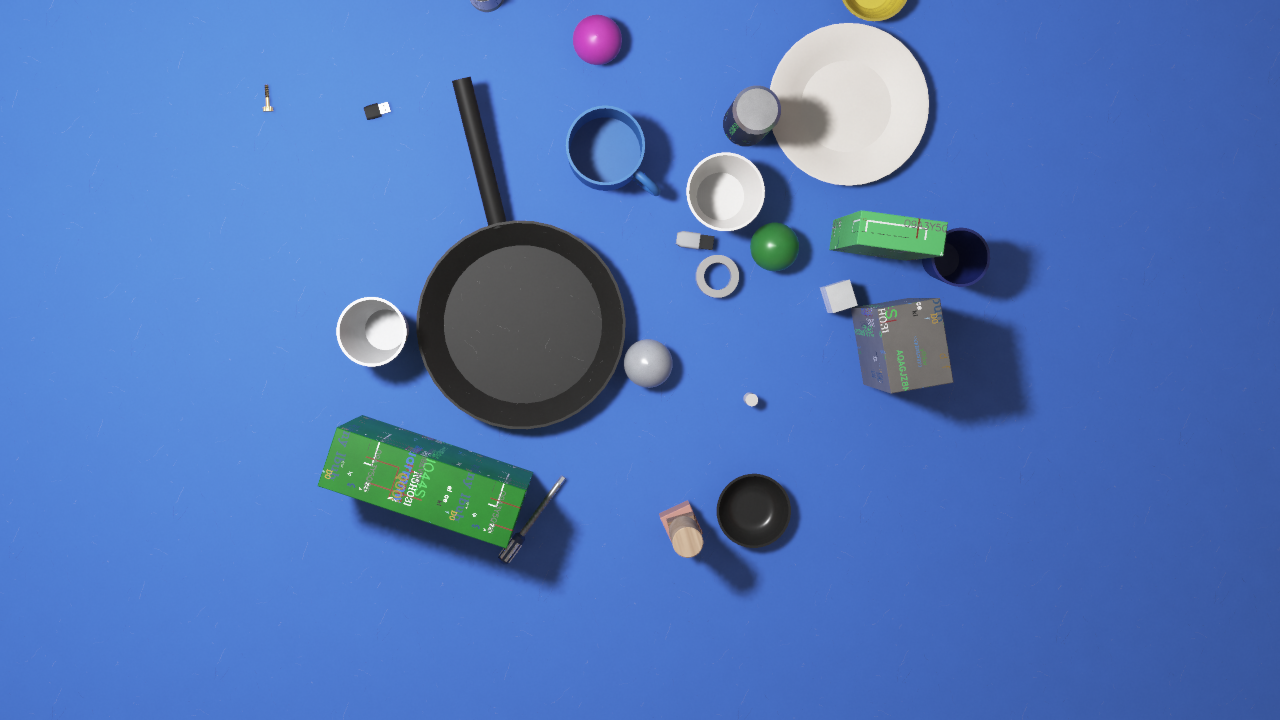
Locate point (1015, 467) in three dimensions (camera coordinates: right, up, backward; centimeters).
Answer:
(44.8, -12.8, -172.2)

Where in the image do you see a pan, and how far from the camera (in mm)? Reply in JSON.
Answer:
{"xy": [517, 311], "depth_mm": 1695}

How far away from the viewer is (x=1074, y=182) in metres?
1.710

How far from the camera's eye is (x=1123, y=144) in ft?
5.609

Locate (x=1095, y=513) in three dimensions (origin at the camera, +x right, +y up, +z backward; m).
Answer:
(0.546, -0.184, -1.727)

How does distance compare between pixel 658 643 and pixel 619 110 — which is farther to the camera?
pixel 658 643

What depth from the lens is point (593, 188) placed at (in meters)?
1.688

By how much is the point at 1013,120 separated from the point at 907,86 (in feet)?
0.443

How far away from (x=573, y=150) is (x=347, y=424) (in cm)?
41.3

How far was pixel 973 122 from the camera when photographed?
5.590ft

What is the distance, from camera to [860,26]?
5.492 feet

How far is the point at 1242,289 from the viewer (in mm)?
1721

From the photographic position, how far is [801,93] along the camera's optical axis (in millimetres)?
1692

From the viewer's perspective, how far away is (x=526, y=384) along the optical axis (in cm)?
169.9

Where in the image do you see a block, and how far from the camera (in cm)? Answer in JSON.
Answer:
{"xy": [838, 296], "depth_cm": 166.7}

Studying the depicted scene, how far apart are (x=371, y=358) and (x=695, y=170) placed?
0.422 m

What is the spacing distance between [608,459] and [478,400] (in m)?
0.169
